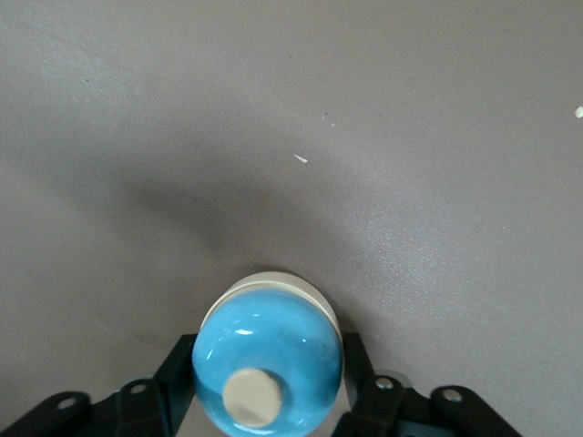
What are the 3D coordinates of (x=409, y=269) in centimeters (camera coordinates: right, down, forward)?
(5.2, 2.2, 15.7)

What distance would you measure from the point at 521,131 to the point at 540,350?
0.099 metres

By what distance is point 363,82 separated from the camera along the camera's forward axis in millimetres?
156

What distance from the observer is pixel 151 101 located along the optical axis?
157 millimetres

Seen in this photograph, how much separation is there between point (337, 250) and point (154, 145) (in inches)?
3.72

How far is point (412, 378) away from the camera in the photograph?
0.158m

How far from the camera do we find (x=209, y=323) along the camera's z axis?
131 mm

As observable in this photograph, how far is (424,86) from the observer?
0.156 meters

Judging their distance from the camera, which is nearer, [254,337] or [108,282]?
[254,337]

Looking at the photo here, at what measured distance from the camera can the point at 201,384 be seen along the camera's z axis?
127 mm

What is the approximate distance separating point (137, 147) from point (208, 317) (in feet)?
0.267

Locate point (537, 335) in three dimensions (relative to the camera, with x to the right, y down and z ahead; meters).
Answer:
(0.110, 0.052, 0.158)

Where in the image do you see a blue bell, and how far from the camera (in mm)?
(268, 363), 118 mm

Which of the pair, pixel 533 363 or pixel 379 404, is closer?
pixel 379 404

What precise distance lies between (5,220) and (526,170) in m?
0.236

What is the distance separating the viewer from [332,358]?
127mm

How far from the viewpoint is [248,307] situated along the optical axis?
5.01 inches
